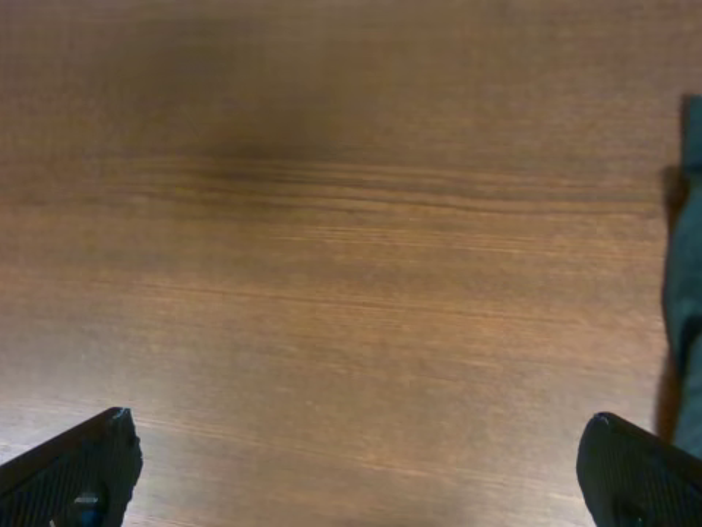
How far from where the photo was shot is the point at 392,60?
368 millimetres

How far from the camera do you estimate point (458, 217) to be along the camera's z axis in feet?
1.096

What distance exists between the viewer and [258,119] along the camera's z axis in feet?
1.259

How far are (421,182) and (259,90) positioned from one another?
15.8cm

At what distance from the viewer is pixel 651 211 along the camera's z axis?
30.7cm

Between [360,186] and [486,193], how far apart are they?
91 millimetres

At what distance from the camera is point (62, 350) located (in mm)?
381

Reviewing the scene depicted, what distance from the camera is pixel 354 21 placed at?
1.256 feet

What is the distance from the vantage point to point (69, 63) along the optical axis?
17.21 inches

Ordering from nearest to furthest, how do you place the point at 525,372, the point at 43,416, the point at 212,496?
the point at 525,372 < the point at 212,496 < the point at 43,416

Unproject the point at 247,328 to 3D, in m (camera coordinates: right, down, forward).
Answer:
(-0.076, 0.048, 0.351)

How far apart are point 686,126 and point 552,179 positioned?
0.094 meters

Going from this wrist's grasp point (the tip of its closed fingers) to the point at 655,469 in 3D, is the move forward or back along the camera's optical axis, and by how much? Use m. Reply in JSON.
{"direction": "back", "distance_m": 0.023}

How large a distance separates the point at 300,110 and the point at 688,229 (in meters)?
0.285

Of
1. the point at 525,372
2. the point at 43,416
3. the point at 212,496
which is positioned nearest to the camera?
the point at 525,372

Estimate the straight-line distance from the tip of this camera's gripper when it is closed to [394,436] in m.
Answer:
0.237

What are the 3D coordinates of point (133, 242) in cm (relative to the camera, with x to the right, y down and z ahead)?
(-17.5, -1.7, 38.6)

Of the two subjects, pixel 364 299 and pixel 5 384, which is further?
pixel 5 384

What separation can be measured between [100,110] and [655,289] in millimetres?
459

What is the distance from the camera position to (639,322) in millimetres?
297

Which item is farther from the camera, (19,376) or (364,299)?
(19,376)

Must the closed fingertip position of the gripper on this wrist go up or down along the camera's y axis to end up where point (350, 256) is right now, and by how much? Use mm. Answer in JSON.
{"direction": "up", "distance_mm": 39}

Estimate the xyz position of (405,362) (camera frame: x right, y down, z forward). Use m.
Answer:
(0.038, 0.067, 0.323)

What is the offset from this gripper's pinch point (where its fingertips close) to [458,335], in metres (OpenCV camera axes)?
(0.071, 0.014, 0.224)

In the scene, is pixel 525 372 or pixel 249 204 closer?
pixel 525 372

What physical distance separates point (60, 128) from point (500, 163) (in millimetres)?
380

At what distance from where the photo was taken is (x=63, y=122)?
0.425 m
